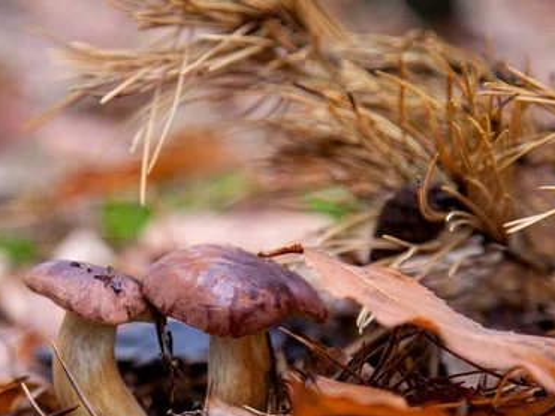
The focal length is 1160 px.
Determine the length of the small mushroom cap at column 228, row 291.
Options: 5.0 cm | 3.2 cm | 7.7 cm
5.0 cm
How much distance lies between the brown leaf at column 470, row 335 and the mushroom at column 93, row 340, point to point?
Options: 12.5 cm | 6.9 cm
12.5 cm
